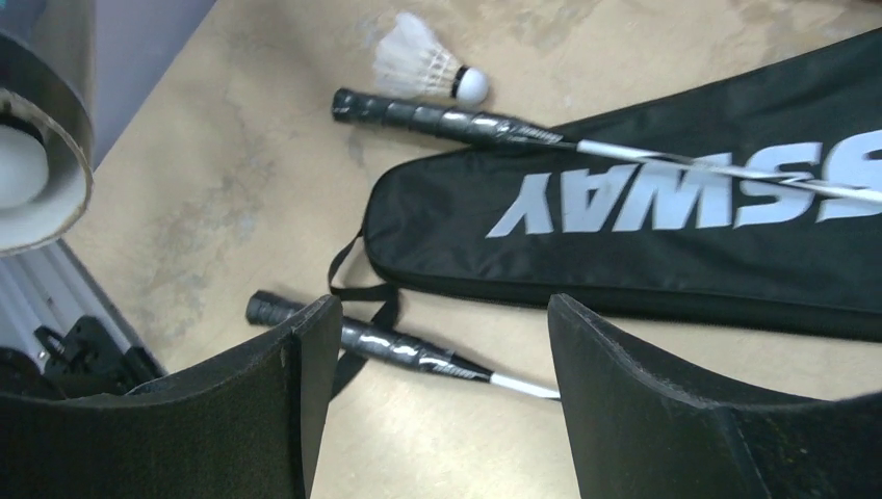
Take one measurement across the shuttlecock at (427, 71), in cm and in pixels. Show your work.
Real size ≈ 4.7 cm
Opposite edges: (405, 98), (446, 50)
Size in the image = √((446 - 405)² + (98 - 50)²) = 63 px
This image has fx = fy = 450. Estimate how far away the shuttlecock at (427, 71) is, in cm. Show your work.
Depth = focal length × real size / size in the image = 450 × 4.7 / 63 = 33.6 cm
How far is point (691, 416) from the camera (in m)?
0.062
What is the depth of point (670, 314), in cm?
27.4
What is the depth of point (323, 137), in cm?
40.2
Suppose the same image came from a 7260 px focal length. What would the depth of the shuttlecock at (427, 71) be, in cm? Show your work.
Depth = focal length × real size / size in the image = 7260 × 4.7 / 63 = 541.6 cm
